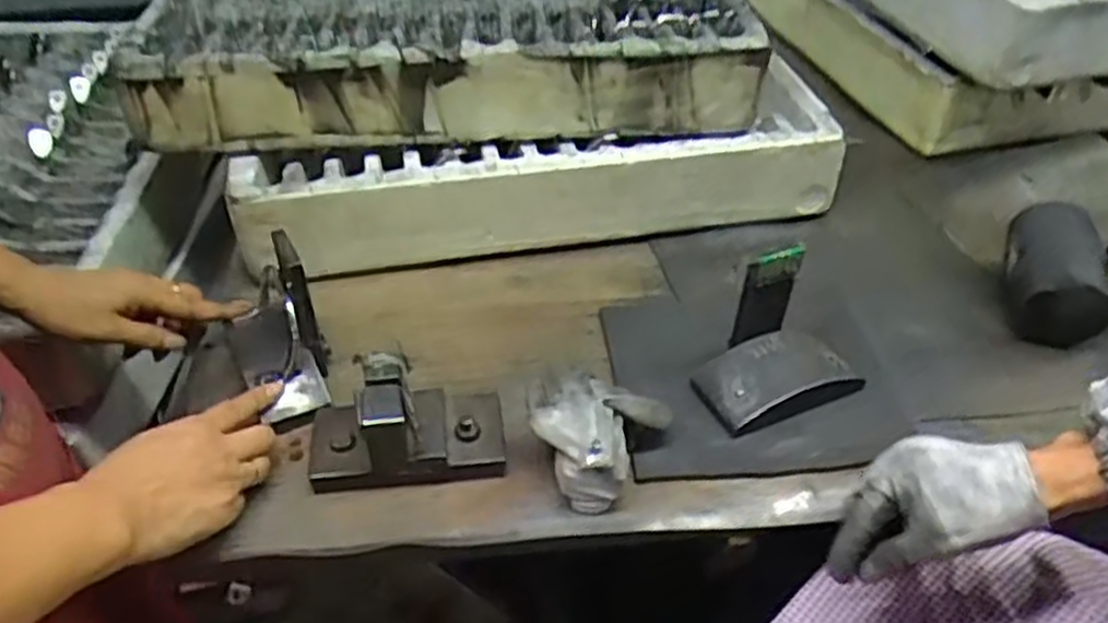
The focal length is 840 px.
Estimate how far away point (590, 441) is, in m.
0.536
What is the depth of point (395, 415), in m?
0.530
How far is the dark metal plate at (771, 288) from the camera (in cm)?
61.2
